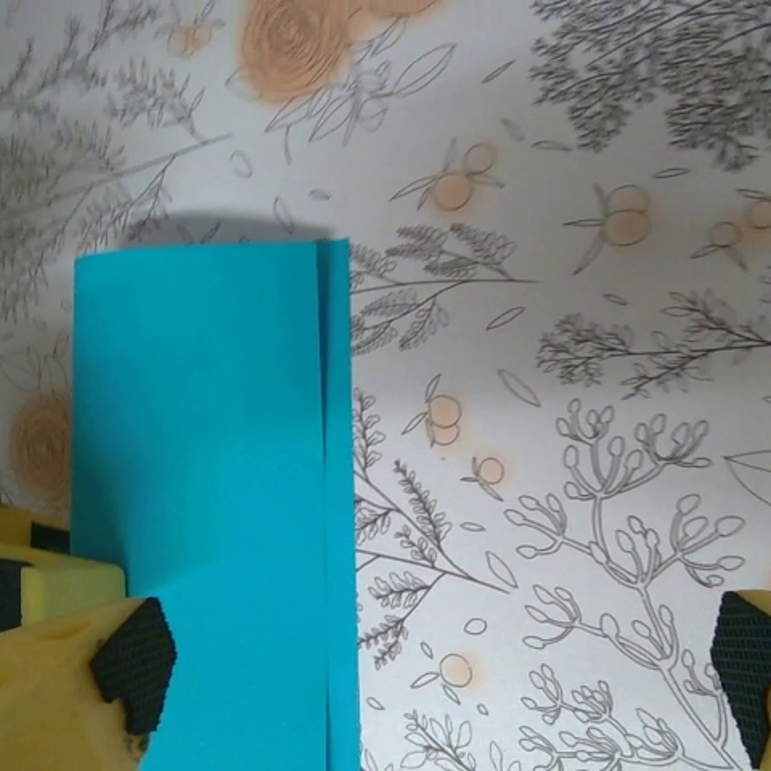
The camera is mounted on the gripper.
[request] gripper pushed 5 centimeters where it points... still short of the blue paper near x=212, y=489? (Y/N)
[reply] Y
[request] sideways offset the blue paper near x=212, y=489 vs gripper
Answer in centimeters. No need to be exact.
[reply] left 7
